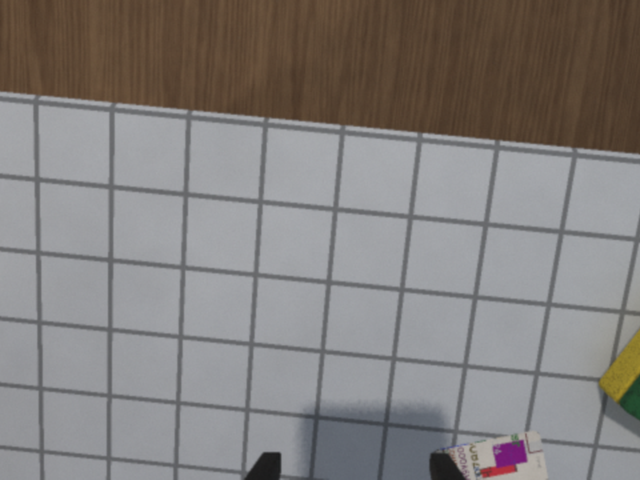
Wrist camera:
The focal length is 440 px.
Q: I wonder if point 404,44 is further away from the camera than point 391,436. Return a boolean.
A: true
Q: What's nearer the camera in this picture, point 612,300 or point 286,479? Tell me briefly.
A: Checking point 612,300 against point 286,479, the one with less depth is point 612,300.
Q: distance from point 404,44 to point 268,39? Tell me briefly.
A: Going straight from point 404,44 to point 268,39 covers 312 mm.
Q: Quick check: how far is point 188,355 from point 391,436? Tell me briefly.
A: A string stretched from point 188,355 to point 391,436 would measure 109 mm.
